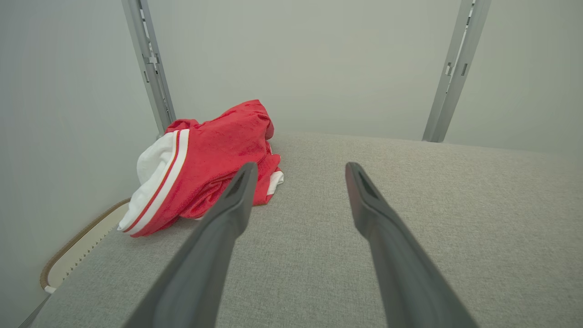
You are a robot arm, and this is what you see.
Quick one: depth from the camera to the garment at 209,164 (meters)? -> 0.289 meters
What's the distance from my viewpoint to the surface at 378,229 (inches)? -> 2.9 inches
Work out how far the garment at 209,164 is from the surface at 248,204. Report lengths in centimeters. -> 21.9 centimeters
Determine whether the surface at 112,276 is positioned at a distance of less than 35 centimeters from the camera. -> yes
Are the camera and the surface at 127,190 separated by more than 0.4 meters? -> yes
